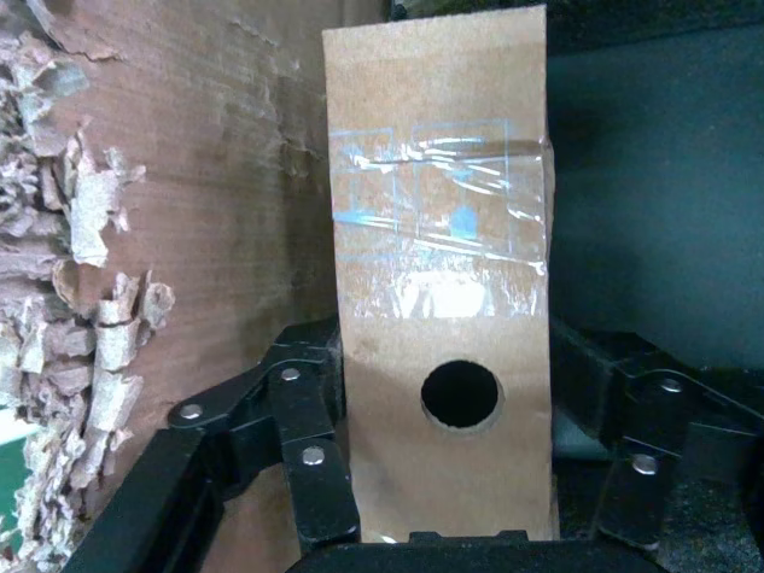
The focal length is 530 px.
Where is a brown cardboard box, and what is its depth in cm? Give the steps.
Location: (439, 162)
Edge pixels: (337, 280), (546, 273)
Apparent size = √((546 - 337)² + (280 - 273)²) = 209 px
Real size ≈ 5.4 cm
Distance from the camera = focal length · real size / apparent size = 530 · 5.4 / 209 = 13.7 cm
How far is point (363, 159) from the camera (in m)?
0.135
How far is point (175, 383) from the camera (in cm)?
13.1
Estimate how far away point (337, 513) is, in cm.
8.2
